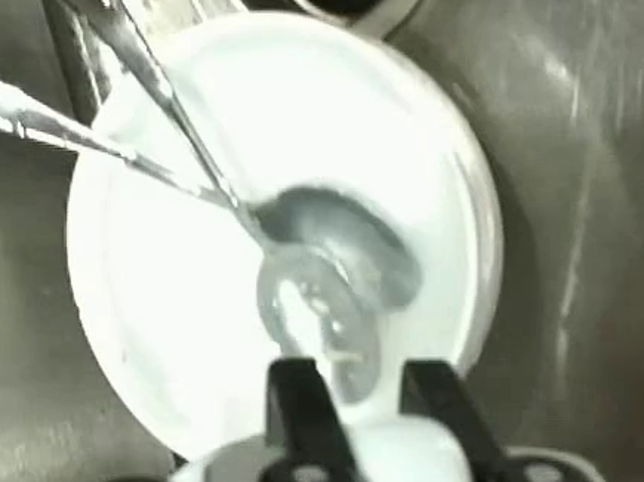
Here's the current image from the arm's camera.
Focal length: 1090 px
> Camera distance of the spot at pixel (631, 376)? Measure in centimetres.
38.8
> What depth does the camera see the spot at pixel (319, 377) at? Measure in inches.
6.3
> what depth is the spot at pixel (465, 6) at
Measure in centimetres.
41.1
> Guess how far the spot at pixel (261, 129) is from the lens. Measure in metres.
0.412
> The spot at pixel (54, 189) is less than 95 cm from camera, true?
Yes.
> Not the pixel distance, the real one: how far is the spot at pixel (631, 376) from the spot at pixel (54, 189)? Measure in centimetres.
23.5
